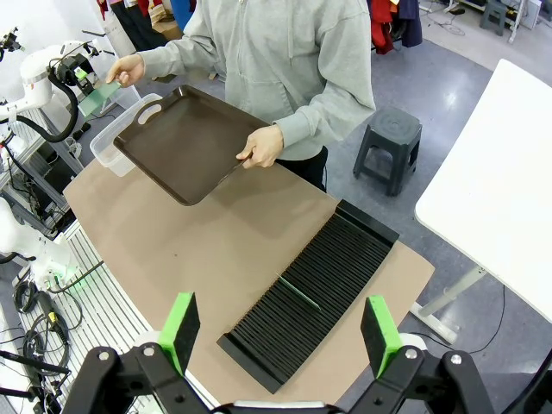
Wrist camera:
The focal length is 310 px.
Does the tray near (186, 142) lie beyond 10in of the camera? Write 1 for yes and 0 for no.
1
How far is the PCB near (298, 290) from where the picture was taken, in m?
Around 0.707m
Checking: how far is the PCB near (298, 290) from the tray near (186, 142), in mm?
Around 469mm
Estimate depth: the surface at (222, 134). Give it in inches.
Around 30.4in
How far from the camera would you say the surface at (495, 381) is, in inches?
Around 45.4in
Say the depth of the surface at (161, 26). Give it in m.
Around 2.741m
